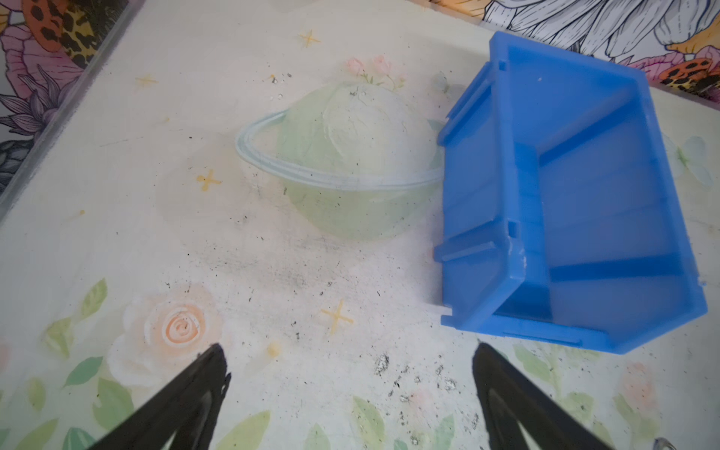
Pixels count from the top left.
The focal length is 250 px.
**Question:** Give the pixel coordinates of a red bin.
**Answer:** not in view

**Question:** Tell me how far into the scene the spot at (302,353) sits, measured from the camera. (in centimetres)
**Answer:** approx. 23.2cm

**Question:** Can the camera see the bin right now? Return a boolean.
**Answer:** true

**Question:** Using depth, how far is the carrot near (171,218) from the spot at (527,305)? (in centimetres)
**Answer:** not found

